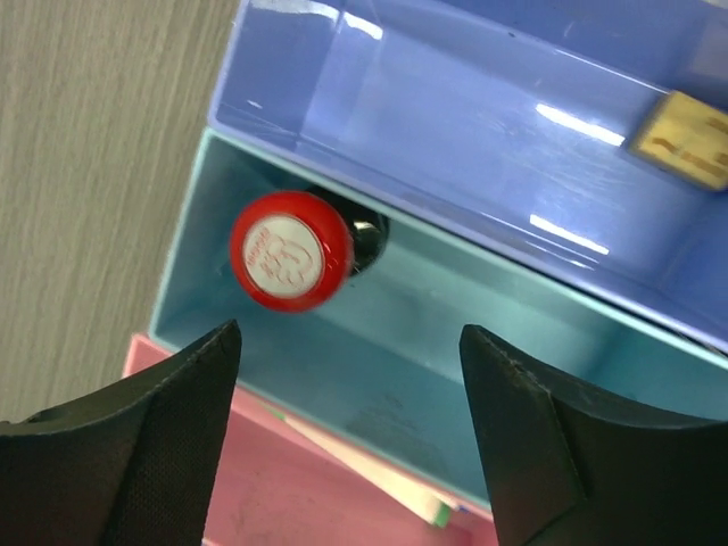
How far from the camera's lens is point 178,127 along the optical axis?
206 millimetres

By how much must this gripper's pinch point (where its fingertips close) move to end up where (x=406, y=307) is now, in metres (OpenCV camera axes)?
(0.022, -0.004, 0.051)

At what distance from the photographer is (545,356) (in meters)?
0.19

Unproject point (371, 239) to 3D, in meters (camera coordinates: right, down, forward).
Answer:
(0.002, -0.014, 0.175)

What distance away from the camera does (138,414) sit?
78 mm

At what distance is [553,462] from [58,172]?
255 mm

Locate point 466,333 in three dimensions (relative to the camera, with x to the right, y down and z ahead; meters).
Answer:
(0.032, 0.019, 0.142)

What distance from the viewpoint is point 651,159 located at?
0.523 ft

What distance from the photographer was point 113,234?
0.748 ft

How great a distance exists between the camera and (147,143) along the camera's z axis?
21.1 cm

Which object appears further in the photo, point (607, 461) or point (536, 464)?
point (536, 464)

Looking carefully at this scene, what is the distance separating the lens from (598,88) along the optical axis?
0.534 ft

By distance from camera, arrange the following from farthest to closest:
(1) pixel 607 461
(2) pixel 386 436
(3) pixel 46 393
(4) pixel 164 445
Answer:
(3) pixel 46 393 > (2) pixel 386 436 > (4) pixel 164 445 > (1) pixel 607 461

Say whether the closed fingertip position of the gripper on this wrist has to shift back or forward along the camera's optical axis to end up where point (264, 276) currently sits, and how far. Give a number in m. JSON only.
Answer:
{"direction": "back", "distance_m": 0.022}

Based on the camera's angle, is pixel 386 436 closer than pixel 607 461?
No

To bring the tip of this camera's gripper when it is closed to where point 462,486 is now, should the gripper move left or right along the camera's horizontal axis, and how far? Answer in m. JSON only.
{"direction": "right", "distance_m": 0.034}

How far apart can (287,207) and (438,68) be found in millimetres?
94

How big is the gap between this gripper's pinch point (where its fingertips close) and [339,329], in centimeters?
5.9

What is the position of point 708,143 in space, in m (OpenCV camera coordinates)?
(0.116, -0.044, 0.149)

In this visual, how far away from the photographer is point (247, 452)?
0.706ft

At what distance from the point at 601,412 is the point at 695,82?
129mm

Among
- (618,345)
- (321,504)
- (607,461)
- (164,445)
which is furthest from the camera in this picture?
(321,504)

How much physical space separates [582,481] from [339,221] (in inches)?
3.38

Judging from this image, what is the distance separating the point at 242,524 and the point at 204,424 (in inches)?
3.74

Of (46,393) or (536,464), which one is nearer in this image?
(536,464)

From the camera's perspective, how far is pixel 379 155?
0.609ft

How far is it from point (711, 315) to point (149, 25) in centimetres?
24.6
